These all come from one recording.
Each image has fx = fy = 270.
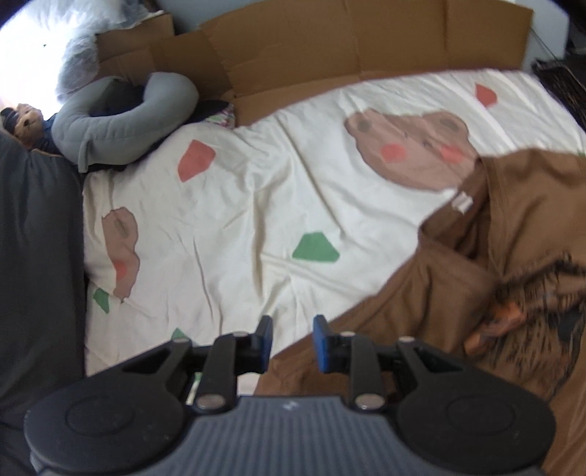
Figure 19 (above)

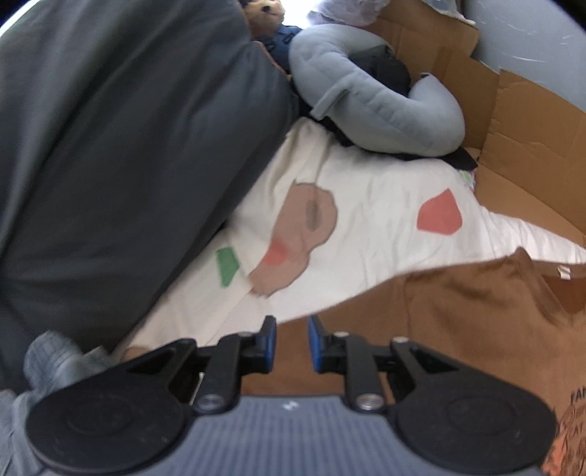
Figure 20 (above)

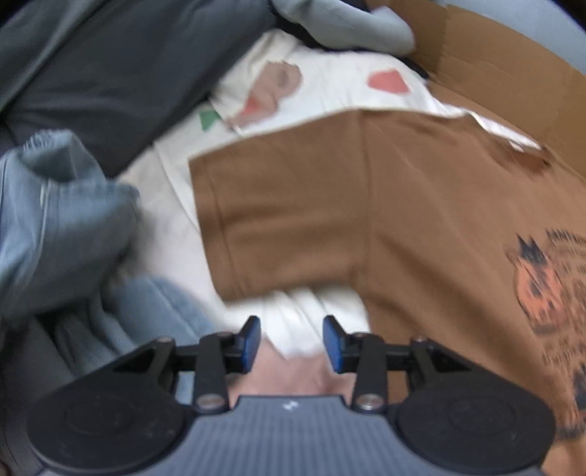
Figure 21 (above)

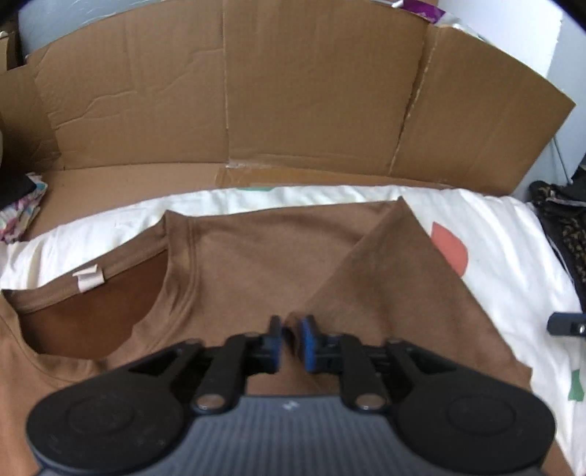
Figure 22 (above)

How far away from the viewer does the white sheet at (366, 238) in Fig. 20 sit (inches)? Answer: That's 11.7 inches.
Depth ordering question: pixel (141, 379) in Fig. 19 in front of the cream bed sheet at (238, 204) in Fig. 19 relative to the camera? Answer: Yes
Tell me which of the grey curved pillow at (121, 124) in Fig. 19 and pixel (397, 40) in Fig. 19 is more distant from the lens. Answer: Pixel (397, 40) in Fig. 19 is deeper.
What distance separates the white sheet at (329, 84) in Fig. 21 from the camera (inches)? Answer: Maybe 12.8 inches.
